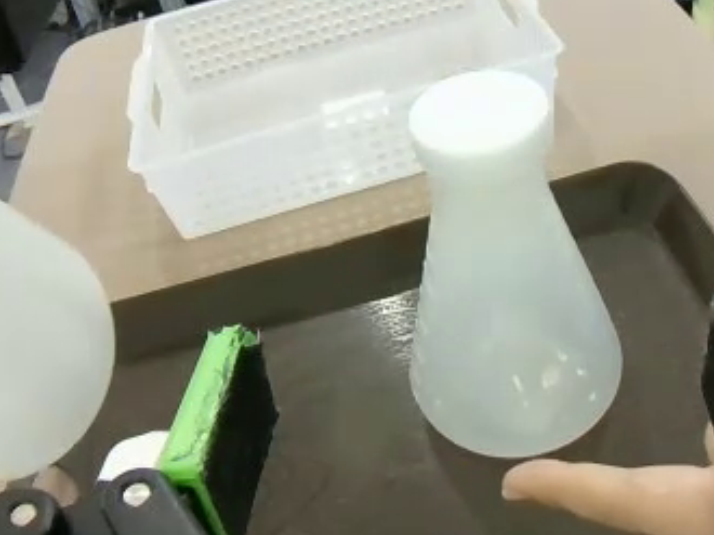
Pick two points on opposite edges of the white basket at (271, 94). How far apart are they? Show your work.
Real size ≈ 28.5 cm
Edges: (132, 140), (541, 21)
Size in the image = √((541 - 132)² + (140 - 21)²) = 426 px
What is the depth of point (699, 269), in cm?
41.9
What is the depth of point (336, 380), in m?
0.400
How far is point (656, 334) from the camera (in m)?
0.396
